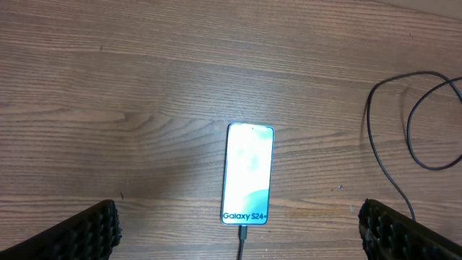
### how long is the phone
~15.8cm

